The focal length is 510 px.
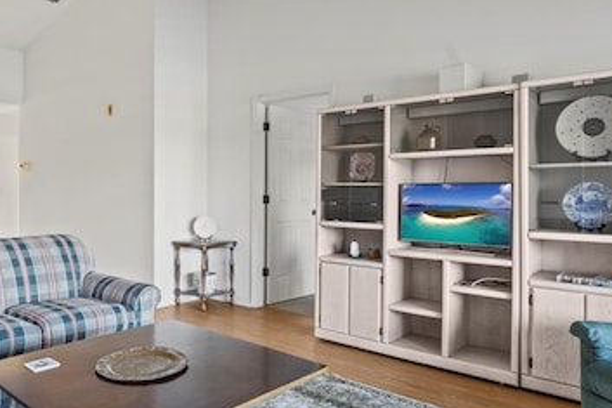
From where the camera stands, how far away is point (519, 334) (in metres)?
3.40

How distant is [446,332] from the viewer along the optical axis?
12.1 feet

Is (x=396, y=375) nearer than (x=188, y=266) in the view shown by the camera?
Yes

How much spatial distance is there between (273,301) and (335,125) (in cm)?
209

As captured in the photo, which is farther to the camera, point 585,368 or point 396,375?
point 396,375

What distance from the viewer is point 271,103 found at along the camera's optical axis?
5.28 metres

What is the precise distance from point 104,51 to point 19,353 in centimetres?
394

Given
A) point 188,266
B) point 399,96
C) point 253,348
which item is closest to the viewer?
point 253,348

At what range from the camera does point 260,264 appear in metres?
5.31

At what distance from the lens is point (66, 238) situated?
11.4 ft

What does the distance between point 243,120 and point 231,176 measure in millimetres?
596

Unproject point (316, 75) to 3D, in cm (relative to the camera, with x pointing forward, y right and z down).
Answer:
(488, 7, -120)

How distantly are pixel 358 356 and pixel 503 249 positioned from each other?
1242mm

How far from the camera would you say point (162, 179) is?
5017 mm

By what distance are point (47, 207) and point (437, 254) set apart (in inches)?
193

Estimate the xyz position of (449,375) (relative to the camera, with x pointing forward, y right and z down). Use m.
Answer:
(3.58, 0.90, 1.12)

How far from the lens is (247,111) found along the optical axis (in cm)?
527

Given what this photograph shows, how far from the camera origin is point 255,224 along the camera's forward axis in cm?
526

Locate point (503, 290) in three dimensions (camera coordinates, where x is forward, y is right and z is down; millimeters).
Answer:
(3532, 1215, 547)

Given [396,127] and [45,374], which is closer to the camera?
[45,374]

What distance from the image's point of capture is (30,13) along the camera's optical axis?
19.3 feet

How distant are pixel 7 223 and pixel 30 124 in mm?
1621

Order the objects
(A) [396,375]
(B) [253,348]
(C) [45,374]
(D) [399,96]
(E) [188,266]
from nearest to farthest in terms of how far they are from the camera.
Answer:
1. (C) [45,374]
2. (B) [253,348]
3. (A) [396,375]
4. (D) [399,96]
5. (E) [188,266]
